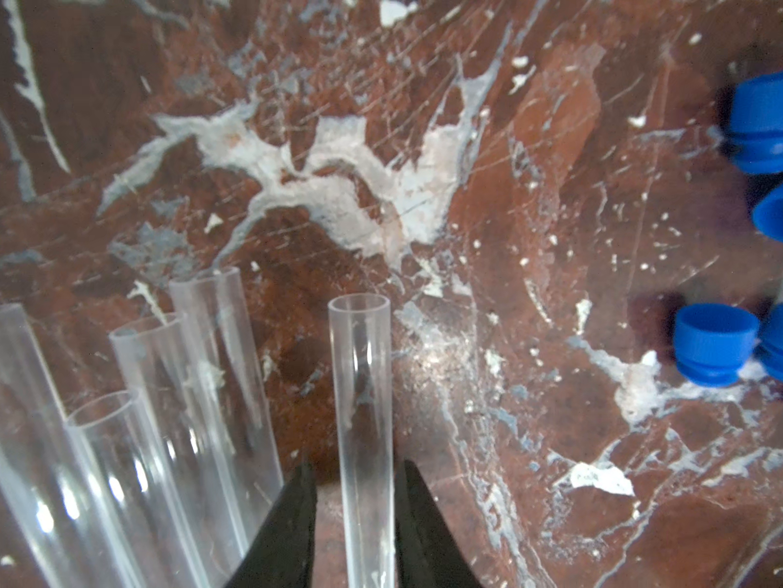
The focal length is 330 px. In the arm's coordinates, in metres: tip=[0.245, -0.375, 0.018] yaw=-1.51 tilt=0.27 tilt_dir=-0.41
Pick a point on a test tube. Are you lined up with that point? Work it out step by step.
Test tube: at (207, 297)
Spot straight below the gripper: (353, 470)
Gap right in the picture ≈ -0.037 m
Gap up in the picture ≈ 0.050 m
Picture right, in the arm's axes = (cos(yaw), sin(yaw)) = (cos(-1.51), sin(-1.51)) = (0.061, -0.998)
Picture up, in the arm's axes = (-sin(yaw), cos(yaw)) = (0.998, 0.061)
Move = gap right × picture right + gap up × picture up = -0.037 × (0.061, -0.998) + 0.050 × (0.998, 0.061) = (0.048, 0.040) m
New position = tip + move = (0.245, -0.375) + (0.048, 0.040) = (0.293, -0.335) m
Length of the move = √(0.048² + 0.040²) = 0.062 m
Lined up (within 0.02 m)? 0.062 ≥ 0.02, so no
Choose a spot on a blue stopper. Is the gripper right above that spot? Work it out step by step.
Blue stopper: at (716, 329)
Spot straight below the gripper: (353, 470)
Gap right in the picture ≈ 0.097 m
Gap up in the picture ≈ 0.041 m
Picture right, in the arm's axes = (cos(yaw), sin(yaw)) = (cos(-1.51), sin(-1.51)) = (0.061, -0.998)
Picture up, in the arm's axes = (-sin(yaw), cos(yaw)) = (0.998, 0.061)
Move = gap right × picture right + gap up × picture up = 0.097 × (0.061, -0.998) + 0.041 × (0.998, 0.061) = (0.047, -0.094) m
New position = tip + move = (0.245, -0.375) + (0.047, -0.094) = (0.292, -0.469) m
Length of the move = √(0.047² + (-0.094)²) = 0.105 m
Lined up (within 0.02 m)? 0.105 ≥ 0.02, so no
